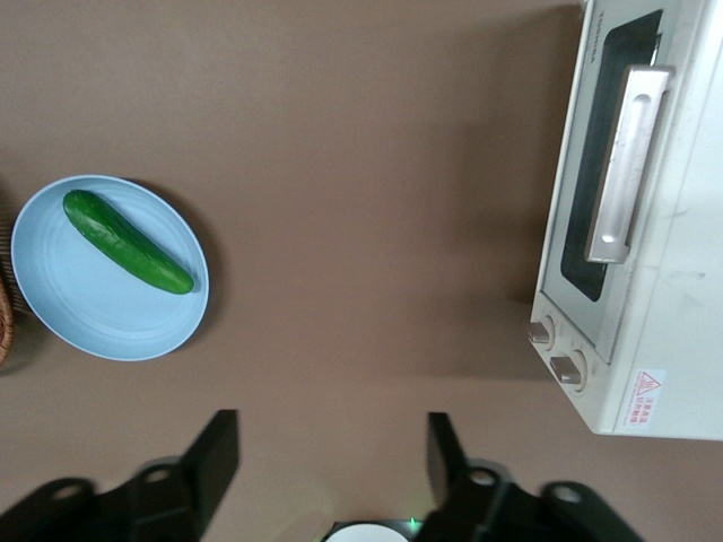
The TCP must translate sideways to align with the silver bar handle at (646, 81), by 192 millimeters to the right.
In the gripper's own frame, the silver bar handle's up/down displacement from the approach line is 160 millimeters up.
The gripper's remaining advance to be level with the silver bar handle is 149 millimeters.
